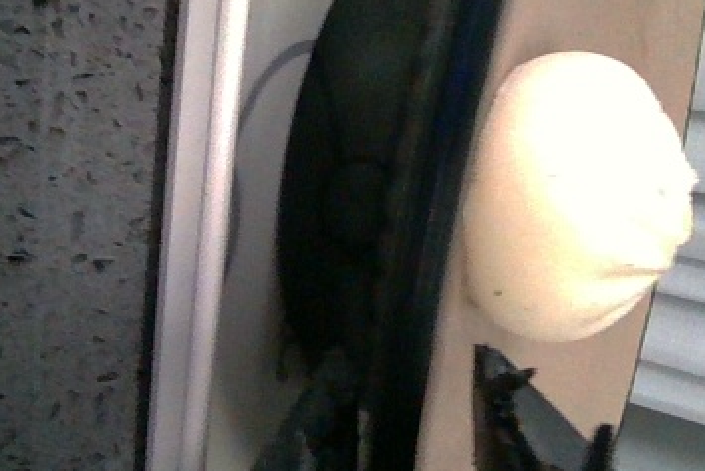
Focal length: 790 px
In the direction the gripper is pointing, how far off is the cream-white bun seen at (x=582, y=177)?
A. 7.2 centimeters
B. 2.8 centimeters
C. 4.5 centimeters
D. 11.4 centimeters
C.
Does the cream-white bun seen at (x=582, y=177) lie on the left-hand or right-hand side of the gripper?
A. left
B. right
B.
